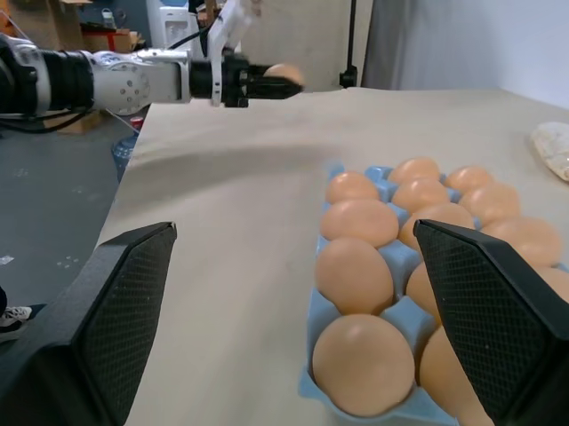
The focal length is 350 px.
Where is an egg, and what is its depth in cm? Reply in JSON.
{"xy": [283, 73], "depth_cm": 41.1}
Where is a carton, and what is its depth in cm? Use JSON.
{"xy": [402, 314], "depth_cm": 17.1}
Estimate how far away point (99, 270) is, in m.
0.07
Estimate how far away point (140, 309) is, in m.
0.08
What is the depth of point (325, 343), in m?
0.15
